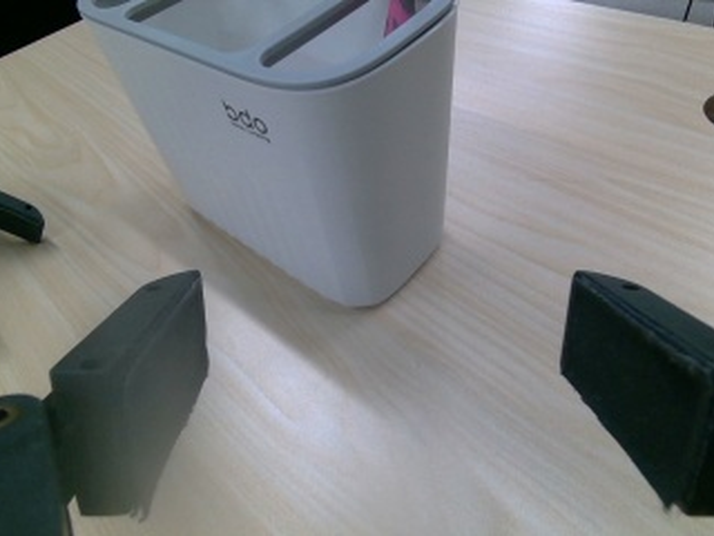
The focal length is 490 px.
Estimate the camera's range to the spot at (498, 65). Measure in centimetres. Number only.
33.2
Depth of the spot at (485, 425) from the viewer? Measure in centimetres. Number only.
17.8
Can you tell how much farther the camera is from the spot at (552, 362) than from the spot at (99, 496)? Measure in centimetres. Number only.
12.4
